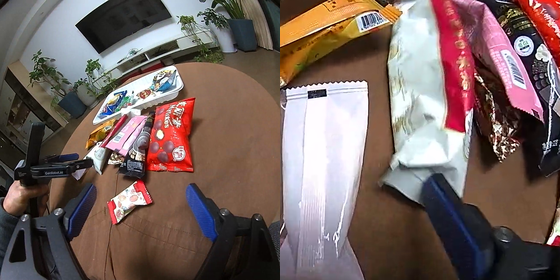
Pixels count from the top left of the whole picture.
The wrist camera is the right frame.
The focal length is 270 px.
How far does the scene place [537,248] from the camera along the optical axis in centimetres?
8.3

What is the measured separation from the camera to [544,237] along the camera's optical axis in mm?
165

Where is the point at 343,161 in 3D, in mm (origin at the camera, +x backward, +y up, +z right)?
(-131, -11, -37)

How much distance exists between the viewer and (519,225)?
16.4cm

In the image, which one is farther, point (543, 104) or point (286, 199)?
point (543, 104)

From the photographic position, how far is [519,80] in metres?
0.153

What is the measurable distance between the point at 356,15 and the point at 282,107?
63 mm

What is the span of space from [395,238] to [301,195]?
53mm

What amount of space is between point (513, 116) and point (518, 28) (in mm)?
70

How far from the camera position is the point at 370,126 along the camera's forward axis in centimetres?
14.9

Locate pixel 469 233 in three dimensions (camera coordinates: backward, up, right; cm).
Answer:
(-8.8, -3.1, 1.8)

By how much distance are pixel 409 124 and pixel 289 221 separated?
0.075 metres

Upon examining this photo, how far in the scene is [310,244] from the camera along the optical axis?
0.114 m

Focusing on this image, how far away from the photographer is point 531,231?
16.5cm

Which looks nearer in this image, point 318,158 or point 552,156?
point 318,158

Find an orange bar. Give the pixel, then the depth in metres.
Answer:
(292, 49), 0.117 metres

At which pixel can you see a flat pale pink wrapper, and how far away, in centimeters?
(321, 188), 12.4 centimeters

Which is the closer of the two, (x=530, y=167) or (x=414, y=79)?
(x=414, y=79)

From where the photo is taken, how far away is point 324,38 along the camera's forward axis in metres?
0.124
